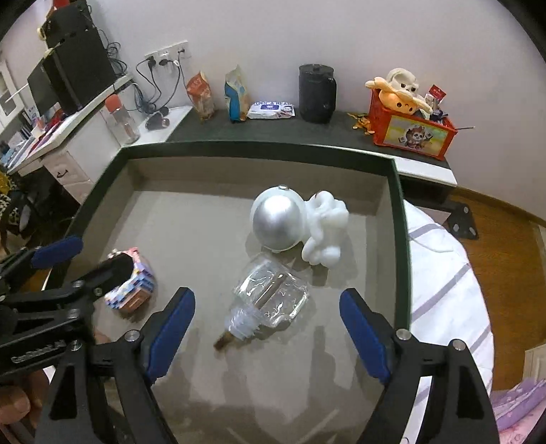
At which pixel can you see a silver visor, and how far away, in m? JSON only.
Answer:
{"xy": [291, 226], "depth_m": 0.149}

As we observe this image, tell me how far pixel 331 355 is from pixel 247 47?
981mm

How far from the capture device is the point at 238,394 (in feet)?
0.386

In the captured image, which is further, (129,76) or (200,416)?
(129,76)

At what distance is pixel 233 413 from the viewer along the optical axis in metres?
0.109

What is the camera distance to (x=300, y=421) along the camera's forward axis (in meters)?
0.103

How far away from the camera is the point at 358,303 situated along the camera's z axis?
3.62 inches

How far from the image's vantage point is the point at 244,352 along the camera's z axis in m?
0.135

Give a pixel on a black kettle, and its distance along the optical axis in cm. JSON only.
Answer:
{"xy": [316, 93], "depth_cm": 69.1}

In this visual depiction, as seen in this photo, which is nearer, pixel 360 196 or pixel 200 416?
pixel 200 416

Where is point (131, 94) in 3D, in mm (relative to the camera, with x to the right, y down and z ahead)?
(-715, -674, 816)

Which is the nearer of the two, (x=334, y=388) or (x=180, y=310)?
(x=180, y=310)

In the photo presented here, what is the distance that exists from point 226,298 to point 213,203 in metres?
0.094

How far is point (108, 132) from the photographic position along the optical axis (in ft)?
2.404

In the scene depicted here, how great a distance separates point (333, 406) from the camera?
10.7 centimetres

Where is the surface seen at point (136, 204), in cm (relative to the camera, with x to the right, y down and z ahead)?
(-16.0, -2.2, 22.1)

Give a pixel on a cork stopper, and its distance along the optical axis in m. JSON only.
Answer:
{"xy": [224, 340], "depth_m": 0.140}

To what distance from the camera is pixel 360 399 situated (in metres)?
0.106

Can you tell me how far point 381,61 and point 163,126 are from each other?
0.964 meters

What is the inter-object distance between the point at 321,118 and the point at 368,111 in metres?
0.258
